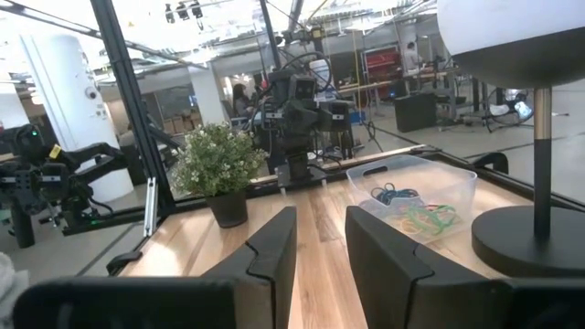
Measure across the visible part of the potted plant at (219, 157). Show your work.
Actual span ≈ 16.1 cm
Endpoints: (207, 203), (229, 126)
Span in the image = √((229 − 207)² + (203 − 126)²) = 80 px
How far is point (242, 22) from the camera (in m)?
4.369
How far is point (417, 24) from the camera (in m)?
4.485
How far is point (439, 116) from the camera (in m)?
4.603
